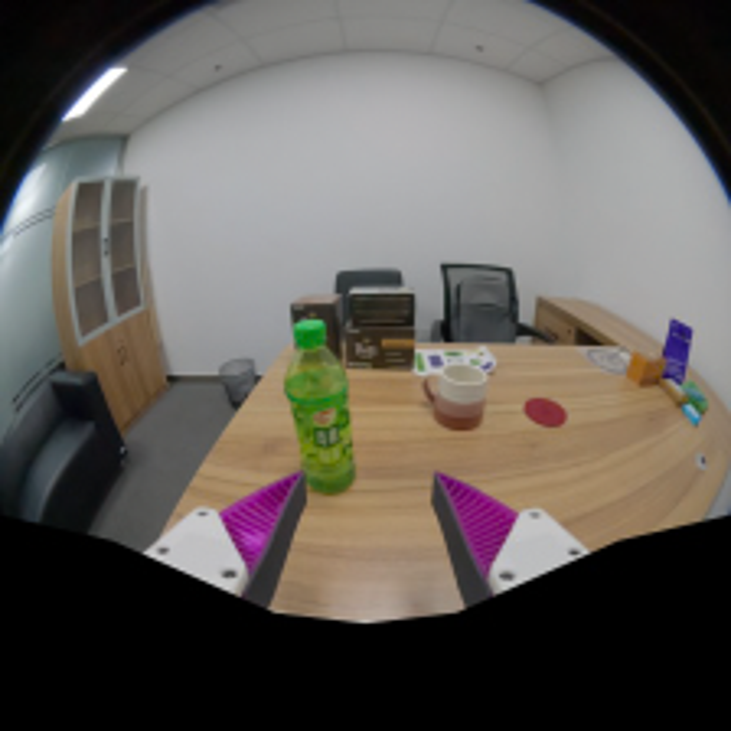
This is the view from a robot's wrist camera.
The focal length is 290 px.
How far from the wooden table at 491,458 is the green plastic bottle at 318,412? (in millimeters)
Roughly 248 millimetres
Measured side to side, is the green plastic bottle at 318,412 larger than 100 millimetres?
No
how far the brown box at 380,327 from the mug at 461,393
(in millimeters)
Roughly 238 millimetres
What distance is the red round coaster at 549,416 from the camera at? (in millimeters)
Roughly 418 millimetres
